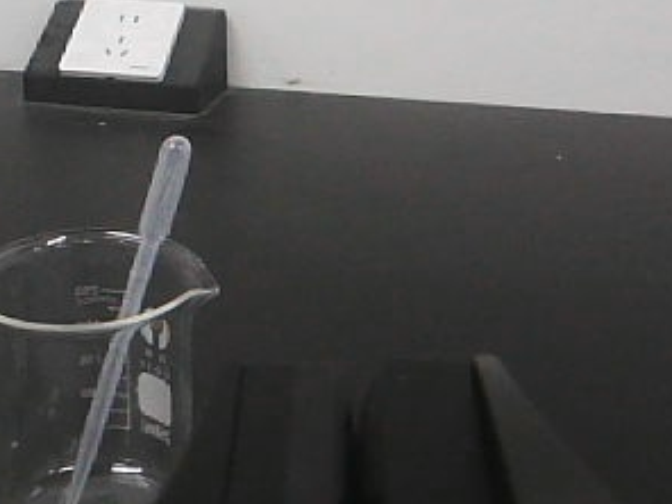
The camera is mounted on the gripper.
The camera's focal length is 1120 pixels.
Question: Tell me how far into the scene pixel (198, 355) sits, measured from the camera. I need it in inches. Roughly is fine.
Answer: 20

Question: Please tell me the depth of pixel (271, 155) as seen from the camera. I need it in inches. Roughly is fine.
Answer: 30

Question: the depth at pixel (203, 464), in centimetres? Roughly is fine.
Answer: 10

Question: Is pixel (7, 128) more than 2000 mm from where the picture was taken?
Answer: No.

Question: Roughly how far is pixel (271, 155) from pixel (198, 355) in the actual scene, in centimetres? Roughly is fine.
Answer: 29

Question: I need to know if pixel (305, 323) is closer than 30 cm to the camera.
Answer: No.

